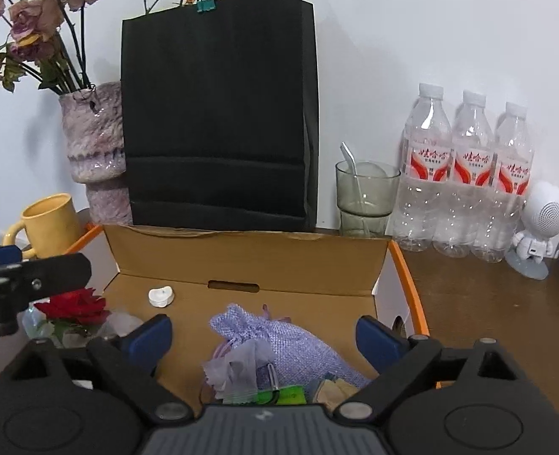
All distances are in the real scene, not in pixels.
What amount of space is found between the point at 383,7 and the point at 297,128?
22.6cm

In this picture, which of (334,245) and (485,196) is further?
(485,196)

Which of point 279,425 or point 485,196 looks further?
point 485,196

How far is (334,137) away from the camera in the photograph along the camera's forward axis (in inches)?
16.80

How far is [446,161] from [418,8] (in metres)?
0.211

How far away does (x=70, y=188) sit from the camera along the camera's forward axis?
0.605m

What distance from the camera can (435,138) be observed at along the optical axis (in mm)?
340

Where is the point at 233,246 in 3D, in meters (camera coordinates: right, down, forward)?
(-0.047, 0.019, 0.318)

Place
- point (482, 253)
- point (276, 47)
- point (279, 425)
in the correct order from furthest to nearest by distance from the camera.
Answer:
point (482, 253) → point (276, 47) → point (279, 425)

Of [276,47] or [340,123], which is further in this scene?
[340,123]

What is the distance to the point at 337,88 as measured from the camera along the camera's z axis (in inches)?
15.52

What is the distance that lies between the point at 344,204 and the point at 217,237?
0.553 ft

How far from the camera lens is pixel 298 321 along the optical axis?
293 millimetres

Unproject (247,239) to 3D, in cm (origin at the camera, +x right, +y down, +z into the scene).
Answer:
(-3.2, 1.2, 31.1)

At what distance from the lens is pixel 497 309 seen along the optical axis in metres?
0.293

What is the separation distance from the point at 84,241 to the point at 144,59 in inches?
9.29

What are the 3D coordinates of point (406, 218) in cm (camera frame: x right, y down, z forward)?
(17.0, -1.3, 39.8)

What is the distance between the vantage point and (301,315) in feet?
0.988

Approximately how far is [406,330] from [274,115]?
0.241 m

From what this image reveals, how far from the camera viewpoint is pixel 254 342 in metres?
0.210

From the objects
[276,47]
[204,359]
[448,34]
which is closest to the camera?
[204,359]

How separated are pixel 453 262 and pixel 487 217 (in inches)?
3.23

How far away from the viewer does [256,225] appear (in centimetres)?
37.9
